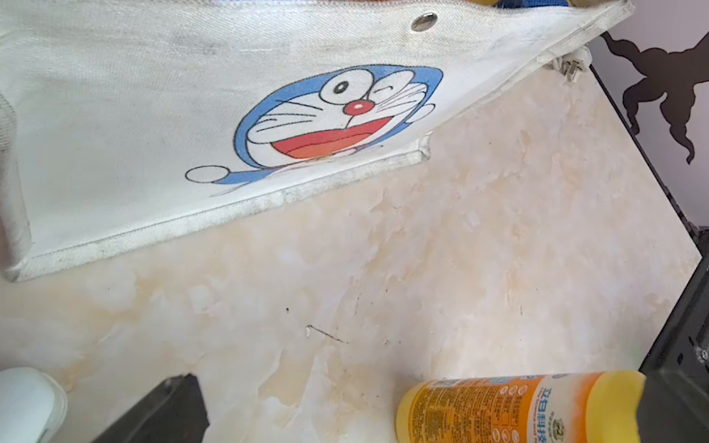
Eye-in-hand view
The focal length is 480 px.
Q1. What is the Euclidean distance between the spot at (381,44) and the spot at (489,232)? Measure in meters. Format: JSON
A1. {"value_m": 0.319}

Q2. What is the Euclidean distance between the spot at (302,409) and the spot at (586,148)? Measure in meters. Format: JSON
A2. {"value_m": 0.451}

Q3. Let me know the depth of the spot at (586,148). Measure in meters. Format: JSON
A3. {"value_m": 0.583}

